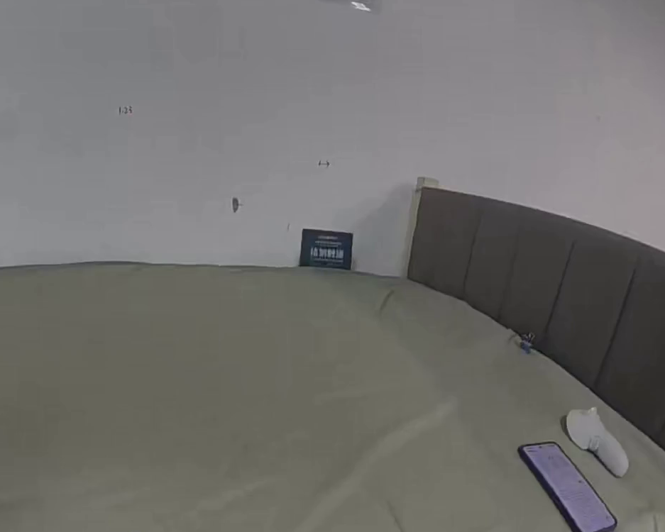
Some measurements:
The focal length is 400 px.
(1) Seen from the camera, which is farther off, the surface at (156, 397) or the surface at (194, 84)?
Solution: surface at (194, 84)
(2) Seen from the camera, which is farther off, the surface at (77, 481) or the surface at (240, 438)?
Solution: surface at (240, 438)
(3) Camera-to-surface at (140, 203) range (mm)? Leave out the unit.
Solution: 1099
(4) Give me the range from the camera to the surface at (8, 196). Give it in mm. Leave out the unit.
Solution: 935
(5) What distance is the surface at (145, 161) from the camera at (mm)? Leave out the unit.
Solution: 1085
